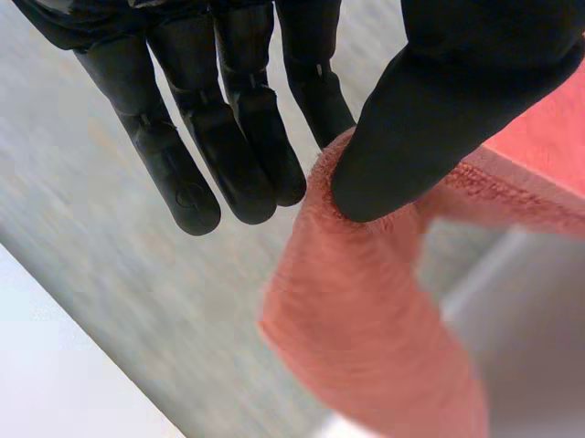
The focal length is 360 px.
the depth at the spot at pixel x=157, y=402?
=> Roughly 22.1 inches.
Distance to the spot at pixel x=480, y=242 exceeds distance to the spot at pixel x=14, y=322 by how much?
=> 4.7 inches, approximately.
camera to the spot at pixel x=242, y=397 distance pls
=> About 22.6 inches from the camera.
